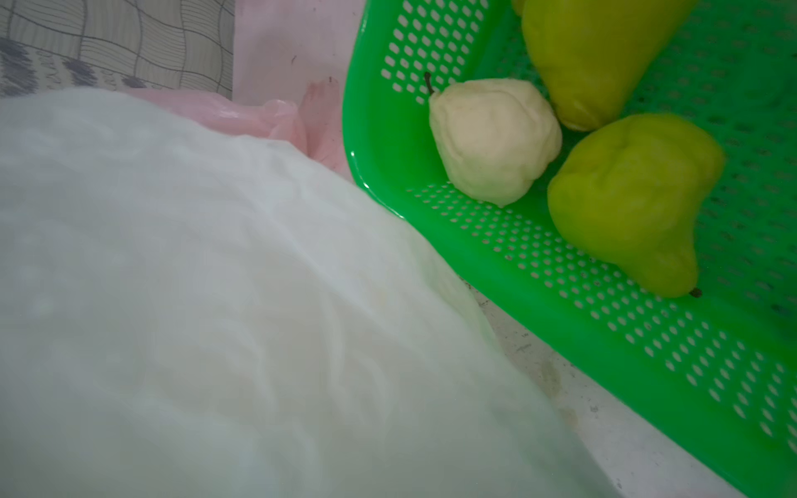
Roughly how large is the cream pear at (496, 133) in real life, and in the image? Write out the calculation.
Actual size ~ 7.2 cm
Edges: (476, 80), (521, 196)
Size in pixels = sqrt((521 - 476)**2 + (196 - 80)**2) = 124 px
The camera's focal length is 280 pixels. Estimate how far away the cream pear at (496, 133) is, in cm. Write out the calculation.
Depth = focal length * actual size / size in pixels = 280 * 7.2 / 124 = 16.3 cm
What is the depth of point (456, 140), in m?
0.17
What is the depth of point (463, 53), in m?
0.21
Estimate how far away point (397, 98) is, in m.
0.20
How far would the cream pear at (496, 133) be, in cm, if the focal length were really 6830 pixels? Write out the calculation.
Depth = focal length * actual size / size in pixels = 6830 * 7.2 / 124 = 396.6 cm
